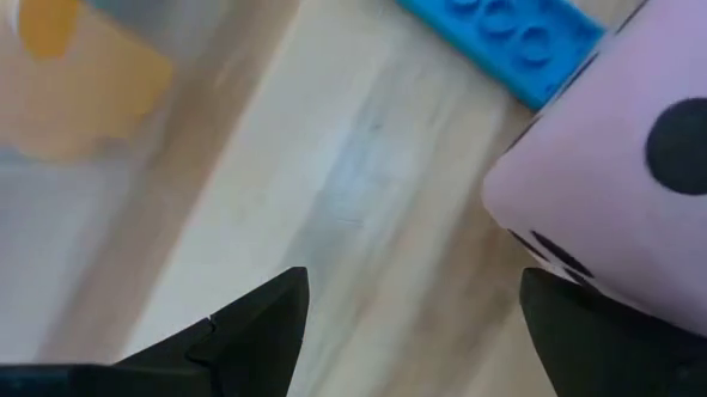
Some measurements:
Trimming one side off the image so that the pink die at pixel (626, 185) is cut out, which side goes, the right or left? Right.
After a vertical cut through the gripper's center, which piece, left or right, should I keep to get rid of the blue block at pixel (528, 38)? Left.
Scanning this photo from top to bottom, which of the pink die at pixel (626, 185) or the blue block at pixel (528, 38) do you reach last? The pink die.
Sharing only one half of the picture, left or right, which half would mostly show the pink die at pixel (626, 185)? Right.
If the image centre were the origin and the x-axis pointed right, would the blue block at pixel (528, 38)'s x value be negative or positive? Positive.
